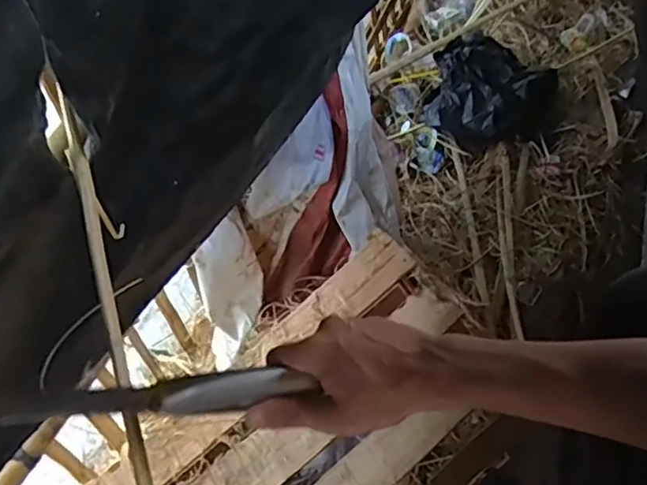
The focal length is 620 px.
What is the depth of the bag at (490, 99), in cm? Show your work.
Edges: (433, 54), (550, 113)
Physical size ~ 33.2 cm
Size in the image = sqrt((550 - 433)**2 + (113 - 54)**2) = 131 px
Distance from the camera = focal length * physical size / size in the image = 620 * 33.2 / 131 = 157.1 cm
